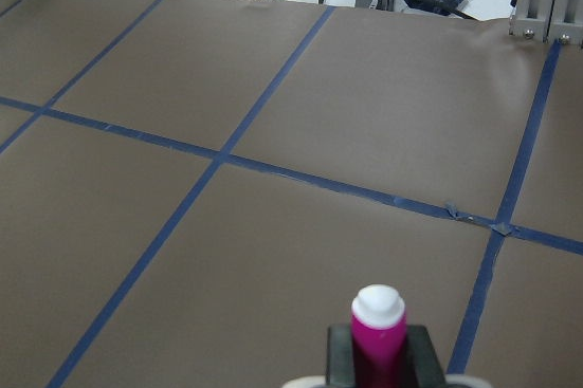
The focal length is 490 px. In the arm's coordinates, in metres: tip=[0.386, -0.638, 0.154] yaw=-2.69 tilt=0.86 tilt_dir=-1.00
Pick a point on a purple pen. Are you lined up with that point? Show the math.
Purple pen: pixel (379, 317)
Where the gripper would land if lowered vertically: (376, 356)
Gap right in the image ≈ 0.004 m
Gap up in the image ≈ -0.001 m
Image right, in the arm's axes = (cos(yaw), sin(yaw)) = (cos(-2.69), sin(-2.69)) = (-0.900, -0.436)
Image up, in the arm's axes = (-sin(yaw), cos(yaw)) = (0.436, -0.900)
Move = gap right * image right + gap up * image up = 0.004 * (-0.900, -0.436) + (-0.001) * (0.436, -0.900) = (-0.004, -0.001) m
Goal = tip + move = (0.386, -0.638) + (-0.004, -0.001) = (0.382, -0.639) m
Distance to move = sqrt((-0.004)^2 + (-0.001)^2) = 0.004 m
Lined up (within 0.02 m)? 0.004 < 0.02, so yes
